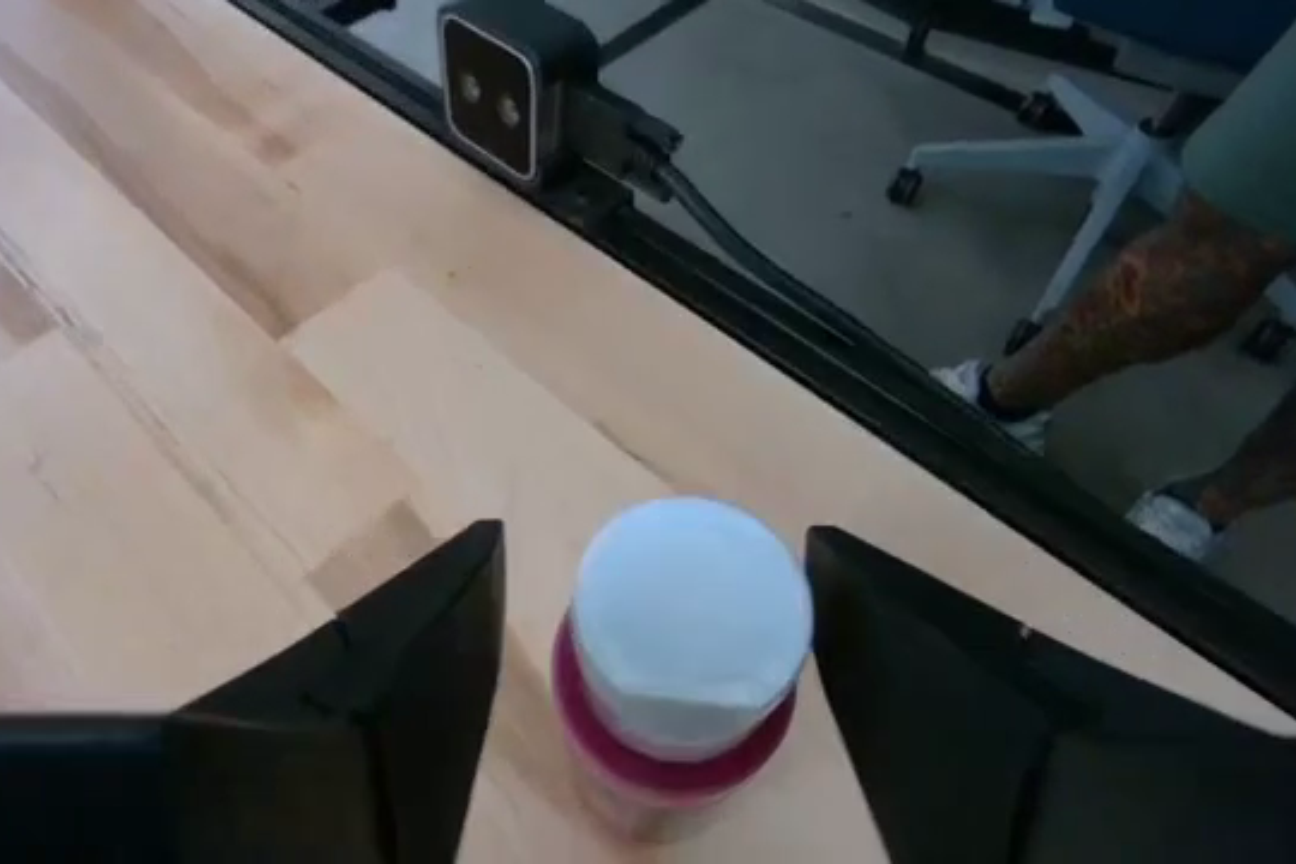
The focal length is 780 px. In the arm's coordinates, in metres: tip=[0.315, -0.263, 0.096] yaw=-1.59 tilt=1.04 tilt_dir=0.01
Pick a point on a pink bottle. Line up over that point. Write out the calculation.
Pink bottle: at (685, 661)
Going straight down, the gripper lands at: (660, 573)
Offset right in the image ~ 0.001 m
Offset up in the image ~ -0.019 m
Image right, in the arm's axes = (cos(yaw), sin(yaw)) = (cos(-1.59), sin(-1.59)) = (-0.019, -1.000)
Image up, in the arm's axes = (-sin(yaw), cos(yaw)) = (1.000, -0.019)
Move = offset right * image right + offset up * image up = 0.001 * (-0.019, -1.000) + (-0.019) * (1.000, -0.019) = (-0.019, -0.001) m
Goal = tip + move = (0.315, -0.263) + (-0.019, -0.001) = (0.296, -0.264) m
Distance to move = sqrt((-0.019)**2 + (-0.001)**2) = 0.019 m
Already lined up (within 0.02 m)? 0.019 < 0.02, so yes
